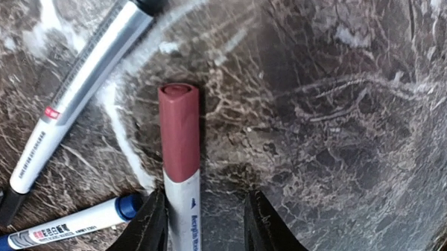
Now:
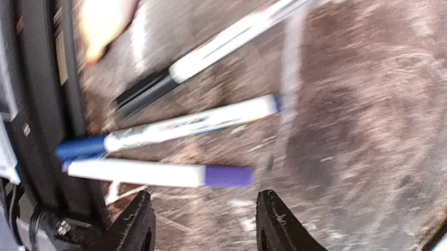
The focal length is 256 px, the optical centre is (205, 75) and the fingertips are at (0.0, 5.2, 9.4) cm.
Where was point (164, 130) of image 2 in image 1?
[40, 236]
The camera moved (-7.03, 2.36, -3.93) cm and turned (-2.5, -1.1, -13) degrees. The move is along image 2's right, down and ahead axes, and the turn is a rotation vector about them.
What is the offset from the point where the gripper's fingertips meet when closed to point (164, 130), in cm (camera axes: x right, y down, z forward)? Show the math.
Match in image 1: (40, 236)
Lens distortion: too large to triangulate
Depth by eye ≈ 13.1 cm
Right of the camera = (x - centre x) × depth / focal length = (164 - 205) × 13.1 / 256 = -2.1 cm
Down from the camera = (y - centre y) × depth / focal length = (130 - 75) × 13.1 / 256 = 2.8 cm
Offset = (right, down, depth) - fingertips = (-2.1, 2.8, 13.1) - (0.0, 5.2, 9.4) = (-2.1, -2.4, 3.7) cm
Between the fingers? no
